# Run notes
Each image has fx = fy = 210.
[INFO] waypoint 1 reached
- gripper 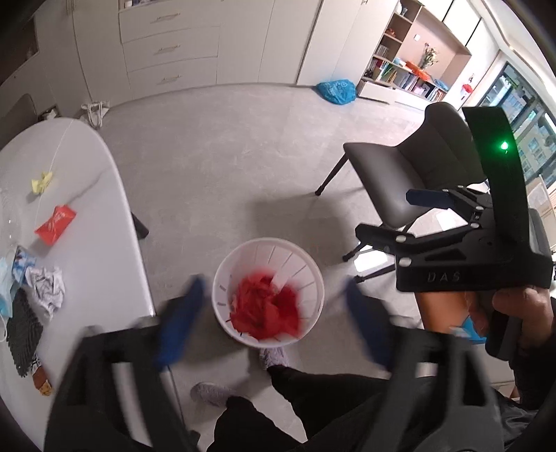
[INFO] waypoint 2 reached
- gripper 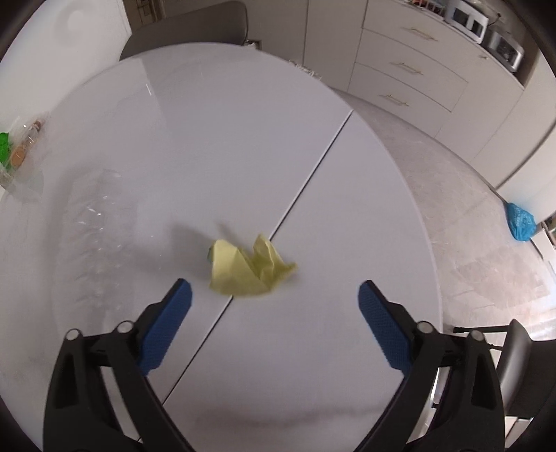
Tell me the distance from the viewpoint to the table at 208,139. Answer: roughly 0.190 meters
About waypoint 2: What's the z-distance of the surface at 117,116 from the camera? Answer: roughly 0.225 meters
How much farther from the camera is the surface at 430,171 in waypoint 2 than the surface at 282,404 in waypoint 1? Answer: 0.399 meters
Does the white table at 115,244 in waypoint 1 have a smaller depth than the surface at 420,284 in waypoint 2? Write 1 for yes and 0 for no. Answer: 0
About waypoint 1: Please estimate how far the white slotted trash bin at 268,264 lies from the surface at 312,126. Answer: roughly 1.383 meters
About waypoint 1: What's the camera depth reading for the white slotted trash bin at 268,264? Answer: roughly 0.616 meters
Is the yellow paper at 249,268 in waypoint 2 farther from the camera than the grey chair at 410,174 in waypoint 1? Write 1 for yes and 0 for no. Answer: 0
